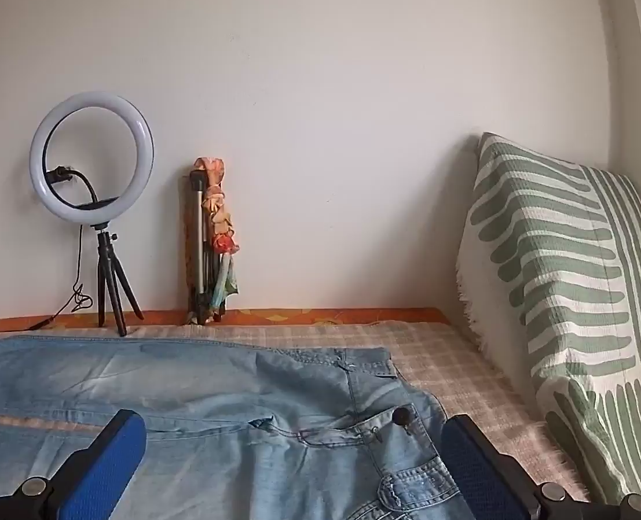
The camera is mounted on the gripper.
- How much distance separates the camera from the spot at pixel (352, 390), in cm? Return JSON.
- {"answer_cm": 47.7}
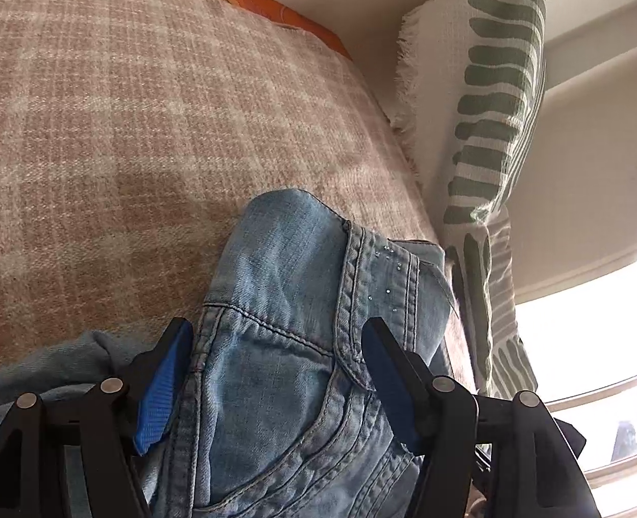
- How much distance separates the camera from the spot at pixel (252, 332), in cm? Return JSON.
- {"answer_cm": 13.6}
